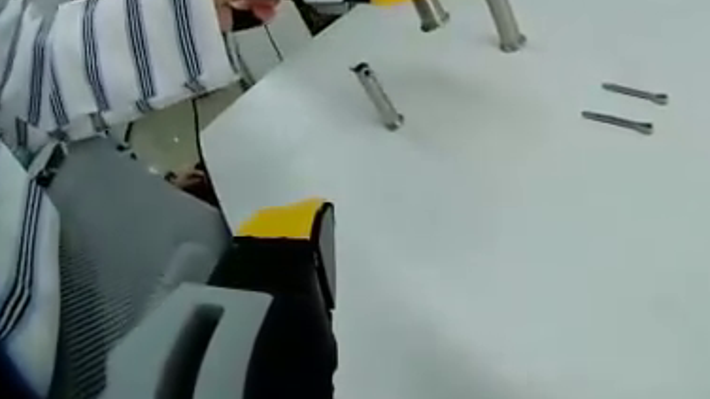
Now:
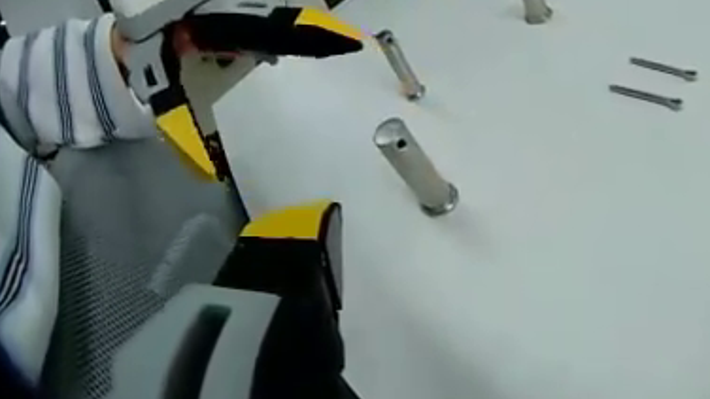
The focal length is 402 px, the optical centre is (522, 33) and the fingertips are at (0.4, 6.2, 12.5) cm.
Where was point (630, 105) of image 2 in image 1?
[603, 131]
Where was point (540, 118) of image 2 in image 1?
[516, 145]
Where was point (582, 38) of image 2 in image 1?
[556, 65]
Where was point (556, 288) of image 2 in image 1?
[536, 305]
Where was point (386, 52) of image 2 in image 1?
[363, 83]
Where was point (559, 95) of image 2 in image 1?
[534, 122]
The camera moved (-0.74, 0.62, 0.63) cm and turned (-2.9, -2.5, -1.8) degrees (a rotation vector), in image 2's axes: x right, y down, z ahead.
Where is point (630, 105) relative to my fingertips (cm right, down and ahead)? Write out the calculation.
In image 1: (603, 131)
Lens distortion: too large to triangulate
Depth ~ 24.9 cm
Right of the camera ~ 6.9 cm
Down from the camera ~ 4.7 cm
Offset = (right, down, depth) - fingertips = (6.9, 4.7, 24.9) - (0.4, 6.2, 12.5) = (6.5, -1.5, 12.4) cm
Between the fingers? no
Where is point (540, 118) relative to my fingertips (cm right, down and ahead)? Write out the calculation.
In image 1: (516, 145)
Lens distortion: too large to triangulate
Depth ~ 26.4 cm
Right of the camera = (x - centre x) * depth / focal length = (540 - 522) * 26.4 / 402 = 1.2 cm
Down from the camera = (y - centre y) * depth / focal length = (118 - 33) * 26.4 / 402 = 5.6 cm
Offset = (right, down, depth) - fingertips = (1.2, 5.6, 26.4) - (0.4, 6.2, 12.5) = (0.8, -0.6, 13.9) cm
Between the fingers? no
